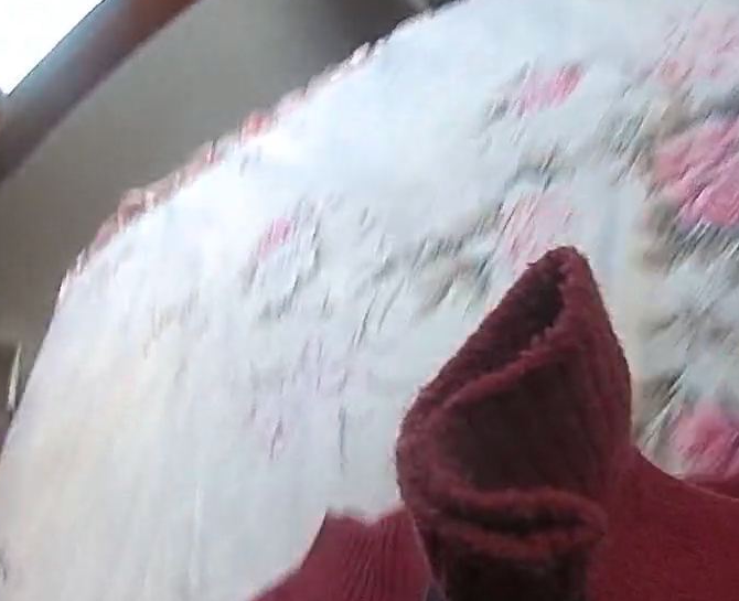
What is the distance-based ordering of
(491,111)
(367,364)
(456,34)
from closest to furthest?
(367,364)
(491,111)
(456,34)

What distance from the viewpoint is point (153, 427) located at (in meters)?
0.701

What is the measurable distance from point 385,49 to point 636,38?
566 mm

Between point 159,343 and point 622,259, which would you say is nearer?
point 622,259

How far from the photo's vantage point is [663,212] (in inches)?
15.90

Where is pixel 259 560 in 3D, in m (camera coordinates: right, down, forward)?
(-0.081, 0.176, 0.443)

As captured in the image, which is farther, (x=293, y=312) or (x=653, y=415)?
(x=293, y=312)

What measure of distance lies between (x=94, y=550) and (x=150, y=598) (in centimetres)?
14.5

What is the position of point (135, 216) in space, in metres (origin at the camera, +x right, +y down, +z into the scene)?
(-0.472, -0.177, 1.300)

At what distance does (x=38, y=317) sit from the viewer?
2.211m

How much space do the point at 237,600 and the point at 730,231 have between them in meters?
0.395

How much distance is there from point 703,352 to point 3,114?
209.9 centimetres

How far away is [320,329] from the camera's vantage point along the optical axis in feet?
2.026

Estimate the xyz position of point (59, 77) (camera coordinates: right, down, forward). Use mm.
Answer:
(-927, -670, 1771)

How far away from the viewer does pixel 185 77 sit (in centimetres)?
176.8

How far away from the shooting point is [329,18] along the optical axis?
5.423 ft

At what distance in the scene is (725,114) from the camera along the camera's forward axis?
423mm

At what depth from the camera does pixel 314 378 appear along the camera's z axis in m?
0.565

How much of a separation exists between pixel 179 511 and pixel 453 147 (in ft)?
1.439

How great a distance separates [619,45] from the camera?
1.981ft

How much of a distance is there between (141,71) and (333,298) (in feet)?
4.709

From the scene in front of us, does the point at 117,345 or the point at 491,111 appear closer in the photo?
the point at 491,111

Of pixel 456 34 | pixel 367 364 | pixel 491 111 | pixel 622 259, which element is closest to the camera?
pixel 622 259
